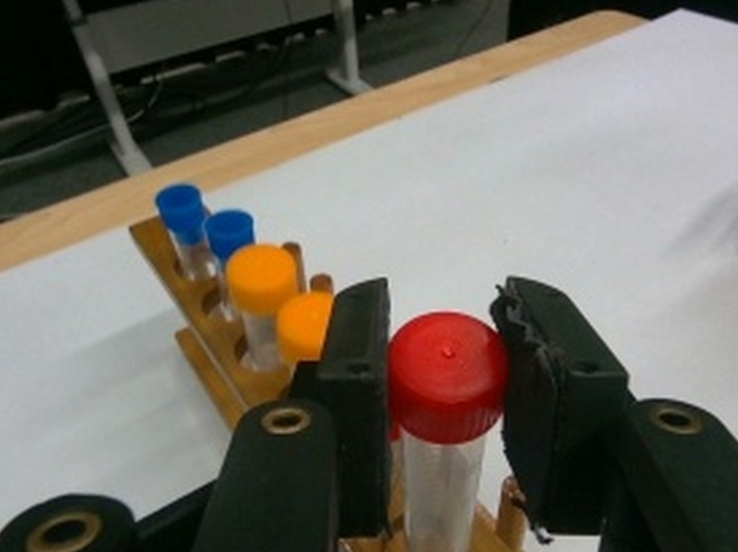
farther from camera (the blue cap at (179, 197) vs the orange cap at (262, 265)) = blue cap
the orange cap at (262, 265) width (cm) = 2
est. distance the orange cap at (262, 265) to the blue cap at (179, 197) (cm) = 6
